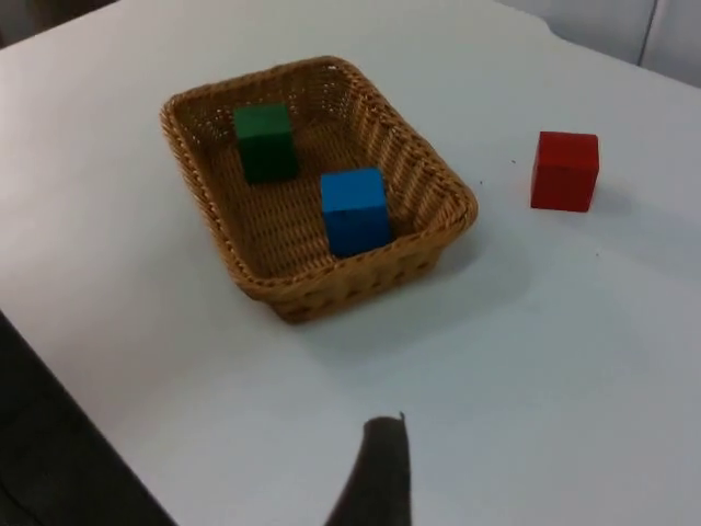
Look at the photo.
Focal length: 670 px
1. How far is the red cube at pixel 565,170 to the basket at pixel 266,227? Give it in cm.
about 26 cm
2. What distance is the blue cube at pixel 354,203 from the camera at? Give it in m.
about 0.52 m
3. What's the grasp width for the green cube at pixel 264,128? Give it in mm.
about 48 mm
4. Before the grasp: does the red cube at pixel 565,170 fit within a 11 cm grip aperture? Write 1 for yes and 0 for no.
1
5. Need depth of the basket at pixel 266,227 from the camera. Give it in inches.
about 23 in
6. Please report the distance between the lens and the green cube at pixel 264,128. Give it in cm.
about 60 cm
